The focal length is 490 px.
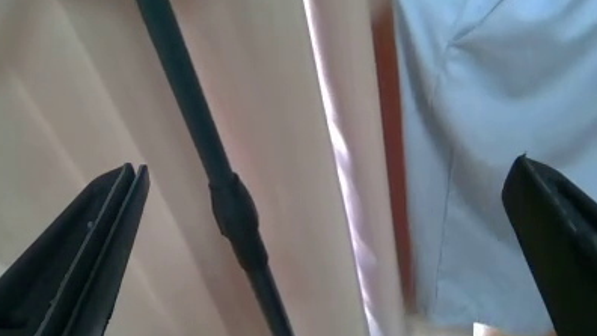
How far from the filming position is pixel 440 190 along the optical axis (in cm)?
57.4

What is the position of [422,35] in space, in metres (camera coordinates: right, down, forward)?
(0.108, -0.116, 0.439)

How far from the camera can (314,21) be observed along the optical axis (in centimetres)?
45.6

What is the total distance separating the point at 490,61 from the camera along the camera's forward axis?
432 millimetres

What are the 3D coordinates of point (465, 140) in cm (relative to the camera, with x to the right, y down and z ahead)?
(16.4, -2.7, 49.0)

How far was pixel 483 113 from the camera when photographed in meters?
0.46

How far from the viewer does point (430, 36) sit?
44.0 centimetres

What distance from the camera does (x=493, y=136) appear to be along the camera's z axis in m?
0.47

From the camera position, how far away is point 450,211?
1.929 feet

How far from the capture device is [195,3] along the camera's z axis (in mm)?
454

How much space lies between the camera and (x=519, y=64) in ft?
1.39
